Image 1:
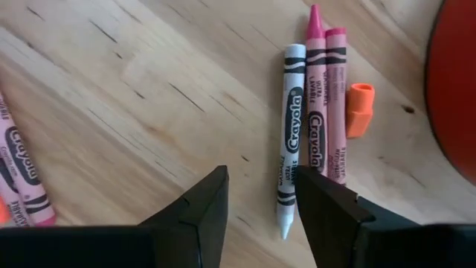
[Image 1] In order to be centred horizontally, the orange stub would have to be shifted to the left.
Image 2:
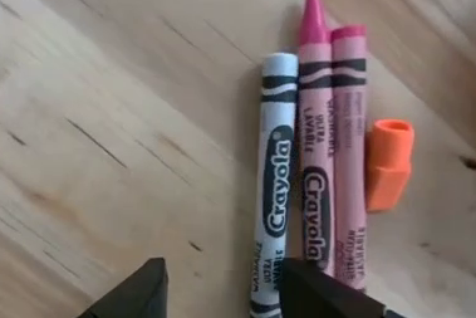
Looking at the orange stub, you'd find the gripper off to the left in this shot.
